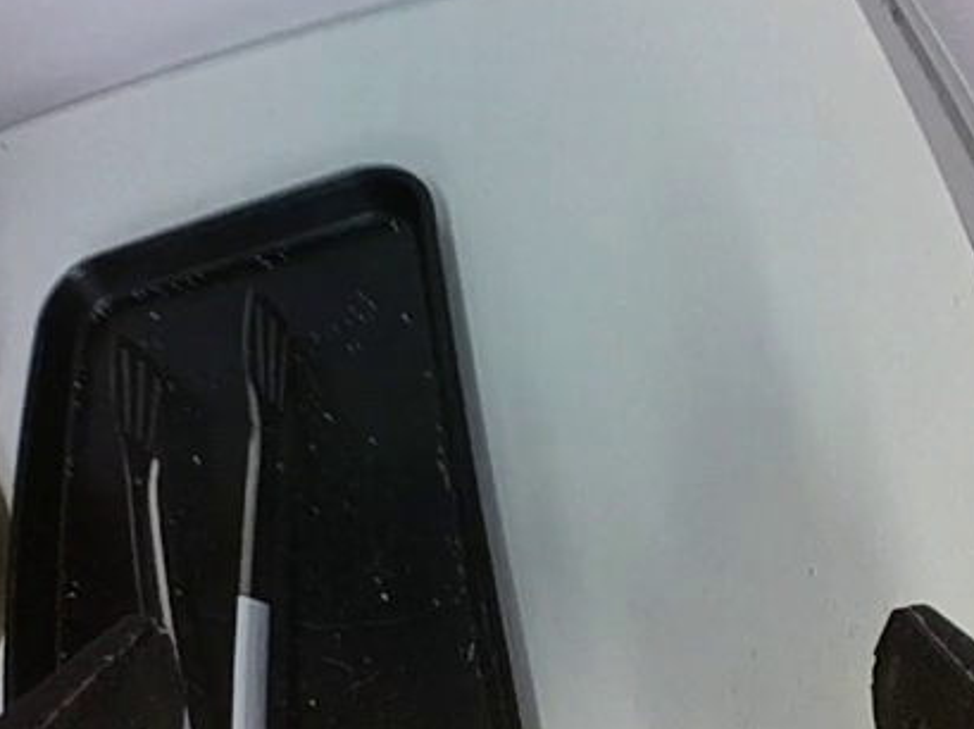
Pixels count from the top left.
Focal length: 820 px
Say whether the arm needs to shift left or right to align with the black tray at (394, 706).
To line up with the black tray at (394, 706), the gripper must shift left.
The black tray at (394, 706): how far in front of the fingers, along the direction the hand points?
To be level with the black tray at (394, 706), the gripper must still advance 0.116m.
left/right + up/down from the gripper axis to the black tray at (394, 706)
To center the black tray at (394, 706) on the tool axis, the gripper moves 0.053m to the left and 0.194m down.
